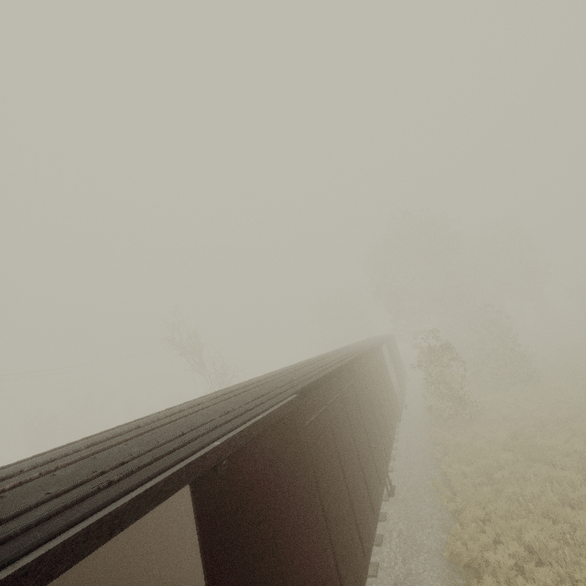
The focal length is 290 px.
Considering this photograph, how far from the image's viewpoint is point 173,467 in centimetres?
248

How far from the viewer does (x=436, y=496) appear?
9734 millimetres

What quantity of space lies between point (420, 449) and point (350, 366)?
785cm

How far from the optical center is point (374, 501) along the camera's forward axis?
285 inches

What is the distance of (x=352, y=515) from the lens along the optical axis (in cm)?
574

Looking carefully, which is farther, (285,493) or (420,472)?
(420,472)

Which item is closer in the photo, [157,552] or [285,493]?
[285,493]

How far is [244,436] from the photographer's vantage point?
3.26 meters

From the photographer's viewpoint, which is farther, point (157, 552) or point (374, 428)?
point (374, 428)

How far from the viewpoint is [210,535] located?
2.64 metres

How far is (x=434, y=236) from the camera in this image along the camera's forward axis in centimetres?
3425

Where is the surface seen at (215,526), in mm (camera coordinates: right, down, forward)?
(-720, 2170, 2729)

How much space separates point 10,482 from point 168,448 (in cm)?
120

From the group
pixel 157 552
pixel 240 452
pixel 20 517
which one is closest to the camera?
pixel 20 517

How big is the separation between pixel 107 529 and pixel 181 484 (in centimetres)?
62

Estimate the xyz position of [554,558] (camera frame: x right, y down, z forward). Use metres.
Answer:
(6.04, 6.15, 6.77)

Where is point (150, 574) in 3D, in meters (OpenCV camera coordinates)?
(-2.55, 5.04, 5.25)

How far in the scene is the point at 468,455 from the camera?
11.8 meters

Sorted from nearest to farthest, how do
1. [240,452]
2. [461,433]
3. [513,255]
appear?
[240,452] < [461,433] < [513,255]

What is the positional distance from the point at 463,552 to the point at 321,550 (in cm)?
529

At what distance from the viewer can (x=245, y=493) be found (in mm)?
3219

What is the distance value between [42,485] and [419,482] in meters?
12.0
